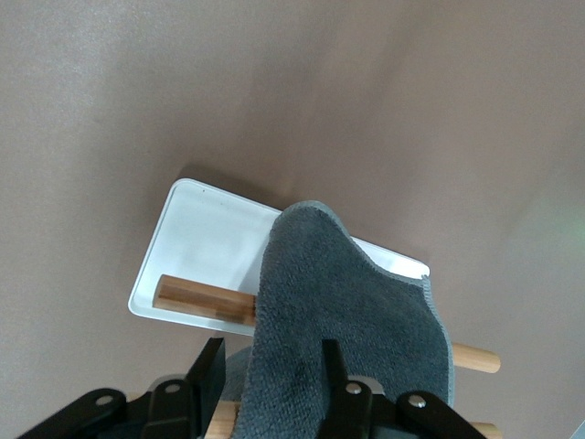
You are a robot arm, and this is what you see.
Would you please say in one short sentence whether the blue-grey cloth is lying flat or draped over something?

The cloth is draped over a wooden rod.

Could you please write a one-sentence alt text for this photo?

A robot gripper near a blue-grey cloth draped over a wooden rod, with a white tray behind it.

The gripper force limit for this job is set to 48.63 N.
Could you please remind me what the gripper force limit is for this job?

48.63 N

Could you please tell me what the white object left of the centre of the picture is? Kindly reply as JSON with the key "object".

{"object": "tray"}

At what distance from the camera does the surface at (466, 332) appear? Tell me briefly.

The camera is separated from the surface at (466, 332) by 40.4 centimetres.

